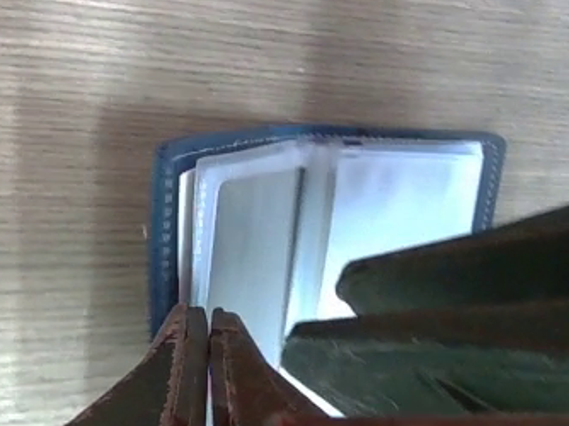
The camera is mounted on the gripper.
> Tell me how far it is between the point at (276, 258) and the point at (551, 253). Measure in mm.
My estimate is 70 mm.
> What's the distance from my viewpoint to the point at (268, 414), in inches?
About 3.4 in from the camera.
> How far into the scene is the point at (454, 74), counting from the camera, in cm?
It's 22.8 cm away.
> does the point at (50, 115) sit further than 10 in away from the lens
no
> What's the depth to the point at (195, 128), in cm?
It's 19.3 cm away.
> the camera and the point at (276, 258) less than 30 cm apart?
yes
